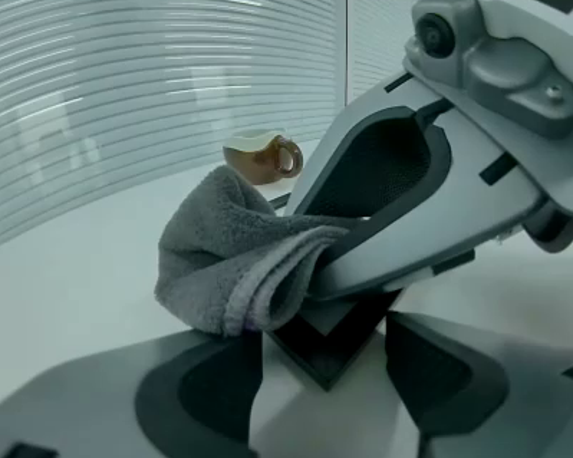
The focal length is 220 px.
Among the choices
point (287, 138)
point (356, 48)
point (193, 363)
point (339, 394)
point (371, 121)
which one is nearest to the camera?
point (193, 363)

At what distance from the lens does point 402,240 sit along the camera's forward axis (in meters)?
0.086

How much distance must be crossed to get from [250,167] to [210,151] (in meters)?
0.205

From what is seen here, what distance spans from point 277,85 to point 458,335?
0.556 meters

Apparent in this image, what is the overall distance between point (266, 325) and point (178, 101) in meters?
0.422

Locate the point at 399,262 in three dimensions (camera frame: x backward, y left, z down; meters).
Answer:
(-0.085, -0.049, 0.015)

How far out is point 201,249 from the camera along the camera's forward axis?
4.00 inches

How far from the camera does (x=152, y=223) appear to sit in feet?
0.746

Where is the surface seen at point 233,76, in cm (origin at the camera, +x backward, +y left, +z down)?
(-38.4, 11.8, -30.9)

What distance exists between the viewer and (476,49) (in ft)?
0.175

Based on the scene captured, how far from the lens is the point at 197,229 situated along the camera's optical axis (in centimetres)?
10.1

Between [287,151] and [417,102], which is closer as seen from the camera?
[417,102]

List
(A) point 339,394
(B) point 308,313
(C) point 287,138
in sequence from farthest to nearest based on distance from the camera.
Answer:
(C) point 287,138, (B) point 308,313, (A) point 339,394

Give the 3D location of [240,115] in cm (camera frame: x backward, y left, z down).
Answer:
(-43.5, 10.5, -24.4)

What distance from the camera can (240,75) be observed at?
391 millimetres

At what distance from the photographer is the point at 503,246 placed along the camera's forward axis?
0.476ft

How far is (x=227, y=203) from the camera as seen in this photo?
0.321ft

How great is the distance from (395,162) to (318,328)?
0.105 metres

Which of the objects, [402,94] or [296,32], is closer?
[402,94]

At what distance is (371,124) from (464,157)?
0.053 metres

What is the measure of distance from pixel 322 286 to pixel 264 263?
3.5 cm

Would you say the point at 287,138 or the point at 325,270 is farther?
the point at 287,138

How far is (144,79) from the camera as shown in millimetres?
293
